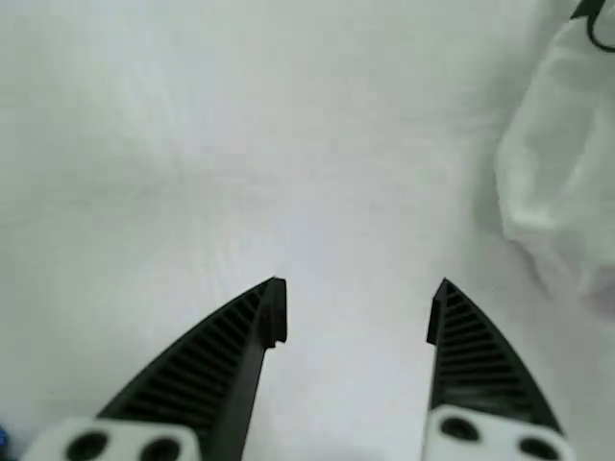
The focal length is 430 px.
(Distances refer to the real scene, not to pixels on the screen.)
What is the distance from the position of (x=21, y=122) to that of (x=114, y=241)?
0.08 metres

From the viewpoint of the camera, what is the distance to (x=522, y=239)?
218mm

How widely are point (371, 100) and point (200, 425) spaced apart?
0.17 m

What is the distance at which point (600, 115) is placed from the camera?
20.2cm

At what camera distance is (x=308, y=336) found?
240 mm

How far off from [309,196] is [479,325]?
13.3 centimetres

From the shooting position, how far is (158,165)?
229 millimetres

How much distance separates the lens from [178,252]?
239 mm

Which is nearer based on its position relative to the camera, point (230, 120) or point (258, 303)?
point (258, 303)

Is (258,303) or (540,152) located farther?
(540,152)

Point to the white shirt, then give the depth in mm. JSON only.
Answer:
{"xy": [566, 163], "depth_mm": 208}

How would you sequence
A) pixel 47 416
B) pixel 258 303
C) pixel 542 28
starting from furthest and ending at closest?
pixel 47 416
pixel 542 28
pixel 258 303

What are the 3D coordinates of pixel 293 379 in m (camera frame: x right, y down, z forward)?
(-0.008, 0.084, 0.246)

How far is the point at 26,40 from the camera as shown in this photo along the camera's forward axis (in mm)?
225

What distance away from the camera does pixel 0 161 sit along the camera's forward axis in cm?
24.0

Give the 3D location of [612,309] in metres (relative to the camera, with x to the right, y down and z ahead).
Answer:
(0.156, 0.040, 0.223)

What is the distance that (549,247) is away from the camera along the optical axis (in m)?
0.22

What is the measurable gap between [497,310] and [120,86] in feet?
0.74
